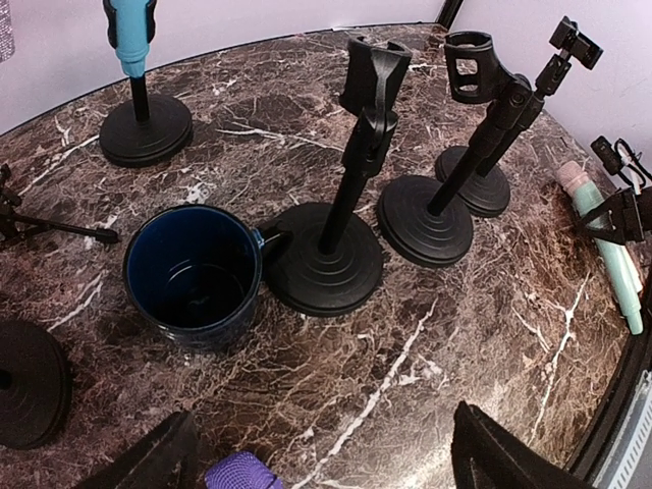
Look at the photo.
Find the depth of the spot at <380, 178>. Use inches. Round it.
Answer:
15 in
How far back from the lens is the spot at <112, 259>? Use inches. Round it.
Answer:
11 in
At what distance from the camera does the spot at <495, 382> appear? Use inches. Round it.
Answer:
11 in
Checking: how far is the spot at <139, 431> from my camera right now? Use inches. Round it.
Answer:
9 in
